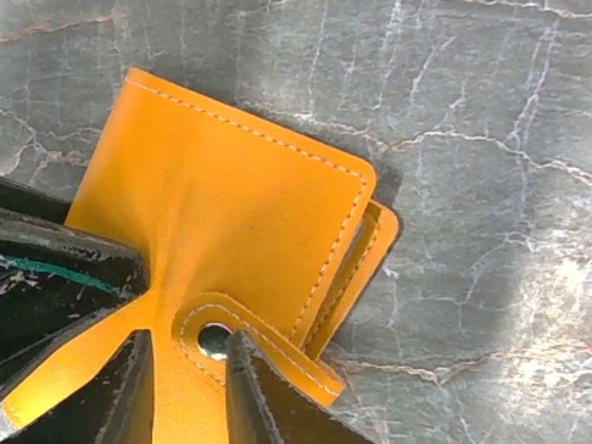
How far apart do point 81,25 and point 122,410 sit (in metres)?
0.127

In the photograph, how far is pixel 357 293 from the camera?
157 millimetres

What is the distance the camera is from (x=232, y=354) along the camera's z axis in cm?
12.4

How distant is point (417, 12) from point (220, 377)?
9.9 cm

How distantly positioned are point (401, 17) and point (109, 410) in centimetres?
11.3

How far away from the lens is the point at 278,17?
162mm

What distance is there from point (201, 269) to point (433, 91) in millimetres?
69

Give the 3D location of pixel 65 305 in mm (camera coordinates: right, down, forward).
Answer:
(-55, 20, 141)

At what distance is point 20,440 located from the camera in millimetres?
76

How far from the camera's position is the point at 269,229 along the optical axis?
15.0cm

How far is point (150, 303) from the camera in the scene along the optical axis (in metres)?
0.157

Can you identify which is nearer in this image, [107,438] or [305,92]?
[107,438]

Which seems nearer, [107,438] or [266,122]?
[107,438]

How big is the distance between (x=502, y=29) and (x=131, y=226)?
97 millimetres

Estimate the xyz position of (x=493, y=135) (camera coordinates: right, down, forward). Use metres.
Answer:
(0.043, -0.019, 0.151)

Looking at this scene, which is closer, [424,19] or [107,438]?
[107,438]

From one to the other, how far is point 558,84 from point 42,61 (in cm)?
13.7

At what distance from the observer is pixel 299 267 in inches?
5.85

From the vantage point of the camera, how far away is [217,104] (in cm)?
15.2

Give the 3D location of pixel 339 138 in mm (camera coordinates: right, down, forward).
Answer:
(10, -20, 159)

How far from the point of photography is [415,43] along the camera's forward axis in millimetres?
154
